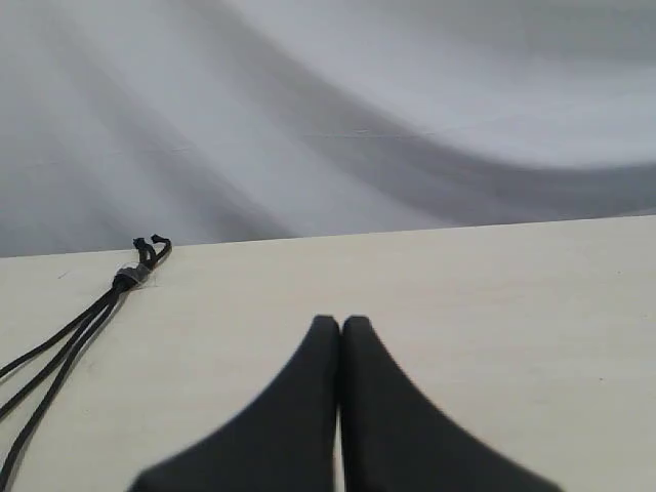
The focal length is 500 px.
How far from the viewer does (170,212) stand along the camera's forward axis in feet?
3.412

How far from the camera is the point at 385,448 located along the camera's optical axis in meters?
0.065

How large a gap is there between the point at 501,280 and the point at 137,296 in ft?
1.383

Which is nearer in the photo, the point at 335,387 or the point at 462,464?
the point at 462,464

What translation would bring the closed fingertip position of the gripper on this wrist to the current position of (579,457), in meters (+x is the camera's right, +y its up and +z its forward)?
(0.168, -0.123, 0.223)

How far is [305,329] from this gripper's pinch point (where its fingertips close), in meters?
0.396

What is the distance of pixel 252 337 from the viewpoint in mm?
504

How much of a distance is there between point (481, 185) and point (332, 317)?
55.7 centimetres

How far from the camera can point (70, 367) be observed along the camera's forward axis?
0.489 m

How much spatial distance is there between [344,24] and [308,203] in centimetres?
34.1

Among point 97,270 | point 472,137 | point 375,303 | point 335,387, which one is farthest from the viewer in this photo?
point 472,137

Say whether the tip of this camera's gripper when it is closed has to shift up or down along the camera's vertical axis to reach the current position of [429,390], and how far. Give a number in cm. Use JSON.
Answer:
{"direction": "down", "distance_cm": 10.1}

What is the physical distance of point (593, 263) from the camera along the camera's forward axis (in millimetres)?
576

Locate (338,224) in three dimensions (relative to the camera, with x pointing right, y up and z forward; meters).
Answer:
(0.023, 0.000, 1.026)

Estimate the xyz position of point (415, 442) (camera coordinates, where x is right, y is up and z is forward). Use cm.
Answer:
(1.2, -2.9, 6.7)

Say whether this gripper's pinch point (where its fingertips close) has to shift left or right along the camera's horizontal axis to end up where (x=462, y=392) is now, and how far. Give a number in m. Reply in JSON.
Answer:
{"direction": "right", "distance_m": 0.108}

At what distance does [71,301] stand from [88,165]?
1.590 feet

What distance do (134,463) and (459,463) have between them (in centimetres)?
37.4

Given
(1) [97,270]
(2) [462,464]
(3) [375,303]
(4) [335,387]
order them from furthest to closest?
(1) [97,270]
(3) [375,303]
(4) [335,387]
(2) [462,464]

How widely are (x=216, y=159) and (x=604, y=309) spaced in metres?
0.726

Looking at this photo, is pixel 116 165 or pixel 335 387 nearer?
pixel 335 387

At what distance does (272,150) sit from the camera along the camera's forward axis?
0.981 m

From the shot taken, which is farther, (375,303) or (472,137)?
(472,137)

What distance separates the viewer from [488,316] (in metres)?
0.501

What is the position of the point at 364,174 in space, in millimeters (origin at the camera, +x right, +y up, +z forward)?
(72, 99, 988)

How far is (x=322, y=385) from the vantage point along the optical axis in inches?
3.31

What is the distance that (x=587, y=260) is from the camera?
585 mm
